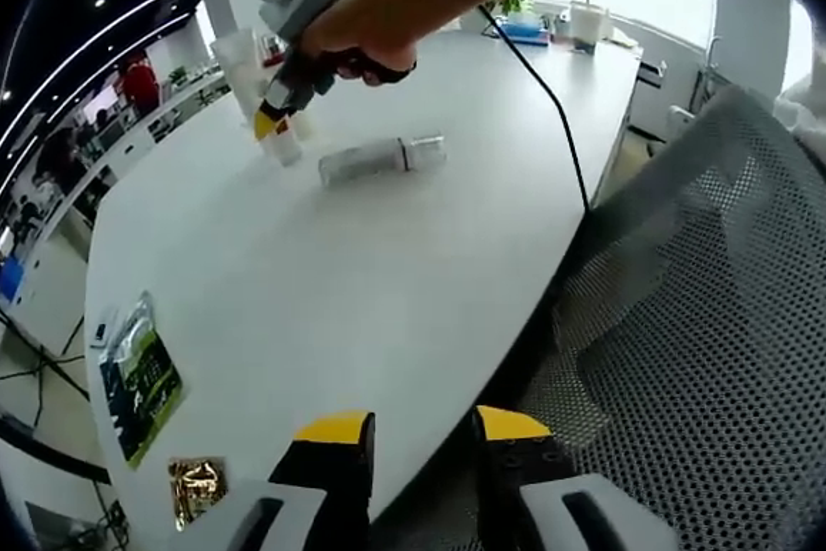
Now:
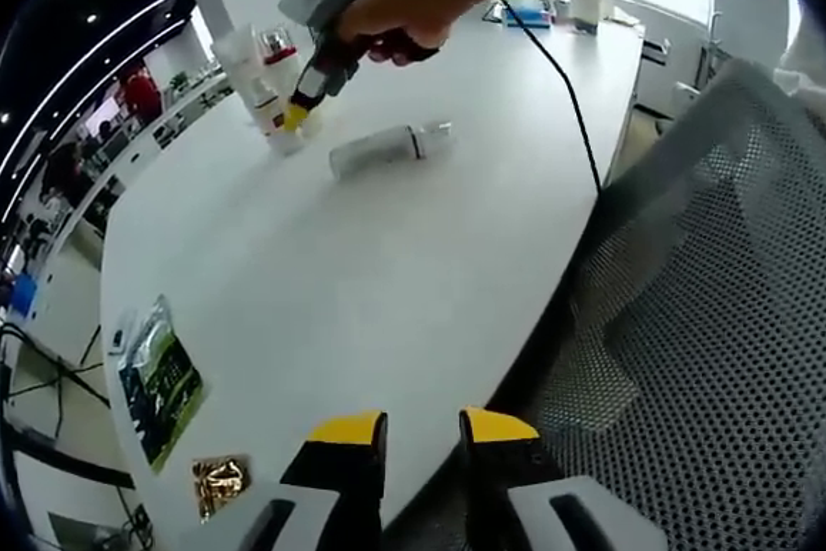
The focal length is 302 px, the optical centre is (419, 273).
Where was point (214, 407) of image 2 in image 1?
[192, 408]
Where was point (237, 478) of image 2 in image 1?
[212, 480]
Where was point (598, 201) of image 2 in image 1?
[584, 221]
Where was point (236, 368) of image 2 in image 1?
[215, 370]
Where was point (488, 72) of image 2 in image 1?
[483, 87]
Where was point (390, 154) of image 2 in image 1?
[378, 165]
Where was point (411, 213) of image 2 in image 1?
[396, 225]
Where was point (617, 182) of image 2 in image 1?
[604, 203]
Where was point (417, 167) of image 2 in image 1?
[405, 179]
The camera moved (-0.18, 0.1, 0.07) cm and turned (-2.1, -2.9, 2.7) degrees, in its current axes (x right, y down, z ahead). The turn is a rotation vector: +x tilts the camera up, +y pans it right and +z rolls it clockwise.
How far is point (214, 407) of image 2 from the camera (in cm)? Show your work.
Same point in image 1: (192, 408)
Lens distortion: too large to triangulate
Depth by eye ≈ 17.0 cm
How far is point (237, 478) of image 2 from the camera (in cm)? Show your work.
Same point in image 1: (212, 480)
Lens distortion: too large to triangulate
Depth by eye ≈ 13.7 cm
